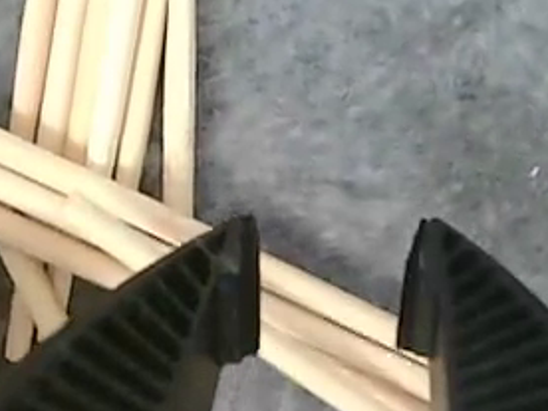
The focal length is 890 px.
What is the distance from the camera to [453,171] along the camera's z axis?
0.569 feet

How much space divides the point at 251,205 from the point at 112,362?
0.08m

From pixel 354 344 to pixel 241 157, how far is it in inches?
1.66

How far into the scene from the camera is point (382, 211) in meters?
0.18

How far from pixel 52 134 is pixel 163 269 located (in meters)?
0.06

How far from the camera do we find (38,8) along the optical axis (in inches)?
6.52

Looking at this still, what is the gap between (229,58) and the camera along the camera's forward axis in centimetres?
17.0

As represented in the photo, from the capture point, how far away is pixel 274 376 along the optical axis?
18.6cm

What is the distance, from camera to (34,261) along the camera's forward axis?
0.18m

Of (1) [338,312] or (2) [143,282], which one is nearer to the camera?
(2) [143,282]

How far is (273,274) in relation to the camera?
17.1 cm

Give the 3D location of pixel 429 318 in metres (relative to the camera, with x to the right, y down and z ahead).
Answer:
(0.020, 0.015, 0.117)

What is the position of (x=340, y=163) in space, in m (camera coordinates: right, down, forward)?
(0.013, -0.008, 0.174)

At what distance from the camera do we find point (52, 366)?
0.10m

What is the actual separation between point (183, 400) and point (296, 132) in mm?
80

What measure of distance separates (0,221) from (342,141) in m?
0.07

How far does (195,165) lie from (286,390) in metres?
0.05

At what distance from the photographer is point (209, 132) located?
174 millimetres

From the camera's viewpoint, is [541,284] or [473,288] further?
[541,284]

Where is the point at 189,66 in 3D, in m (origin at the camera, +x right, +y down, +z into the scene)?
(-0.016, -0.026, 0.167)
